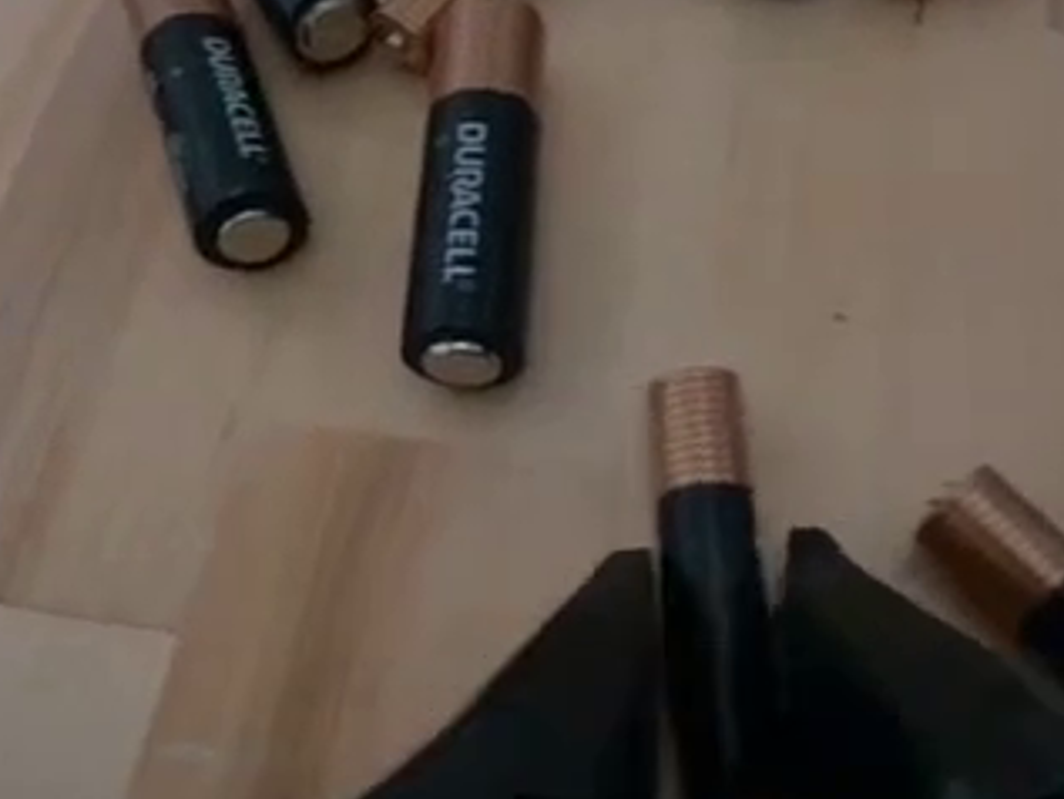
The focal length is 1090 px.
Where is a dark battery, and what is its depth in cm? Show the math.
Location: (471, 266)
Edges: (422, 185), (536, 195)
Size in pixels = sqrt((536 - 422)**2 + (195 - 185)**2) = 114 px
Physical size ~ 1.2 cm
Depth = focal length * physical size / size in pixels = 1090 * 1.2 / 114 = 11.5 cm
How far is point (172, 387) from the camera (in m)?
0.117
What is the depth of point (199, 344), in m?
0.119
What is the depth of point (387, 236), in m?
0.121
